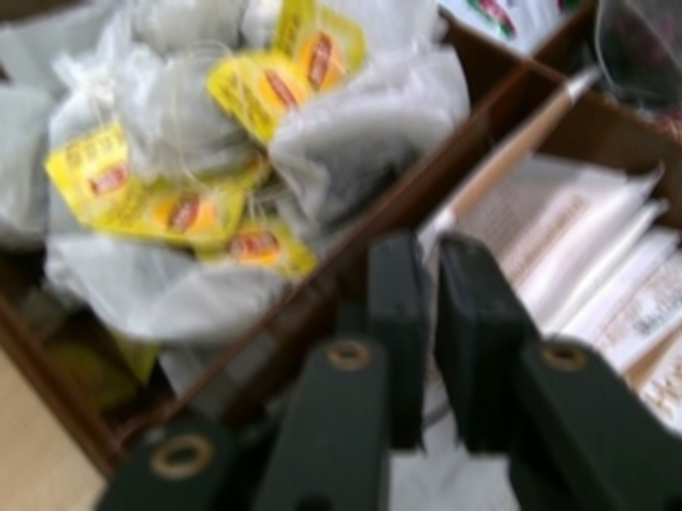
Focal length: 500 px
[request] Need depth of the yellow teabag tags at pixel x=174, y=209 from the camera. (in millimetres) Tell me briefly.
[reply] The camera is 129 millimetres from the yellow teabag tags at pixel x=174, y=209.
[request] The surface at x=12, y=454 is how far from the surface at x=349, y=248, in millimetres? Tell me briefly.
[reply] ~112 millimetres
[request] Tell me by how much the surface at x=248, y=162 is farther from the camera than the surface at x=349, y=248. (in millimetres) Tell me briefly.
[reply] Looks like 34 millimetres.
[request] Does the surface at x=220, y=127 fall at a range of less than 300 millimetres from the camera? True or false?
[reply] True
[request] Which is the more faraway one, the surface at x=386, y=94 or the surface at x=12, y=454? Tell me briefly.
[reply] The surface at x=12, y=454 is deeper.
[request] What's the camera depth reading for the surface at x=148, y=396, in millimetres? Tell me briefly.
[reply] Its depth is about 134 millimetres.
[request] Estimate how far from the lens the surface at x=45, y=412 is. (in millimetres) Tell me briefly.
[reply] It's roughly 145 millimetres from the lens.
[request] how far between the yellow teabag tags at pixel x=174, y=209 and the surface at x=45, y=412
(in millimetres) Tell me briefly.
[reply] Close to 70 millimetres.
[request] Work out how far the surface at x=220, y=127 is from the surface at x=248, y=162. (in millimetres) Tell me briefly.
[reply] About 12 millimetres.
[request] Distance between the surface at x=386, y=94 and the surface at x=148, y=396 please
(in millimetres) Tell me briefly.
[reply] Best guess: 97 millimetres.
